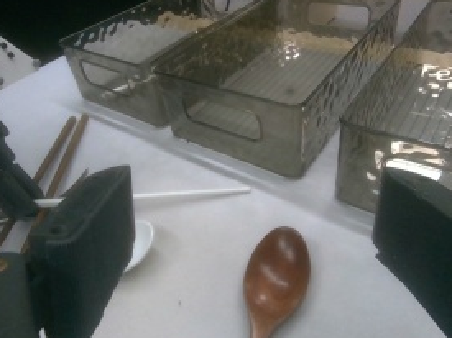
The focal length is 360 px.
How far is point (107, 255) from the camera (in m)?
0.079
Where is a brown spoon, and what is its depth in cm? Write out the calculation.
Position in the image: (278, 269)
Edge pixels: (244, 292), (304, 292)
Apparent size = 304 - 244 = 60 px
Actual size ≈ 3.8 cm
Depth = focal length × actual size / apparent size = 360 × 3.8 / 60 = 22.8 cm
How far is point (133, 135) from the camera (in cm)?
39.3
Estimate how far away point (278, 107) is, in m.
0.266
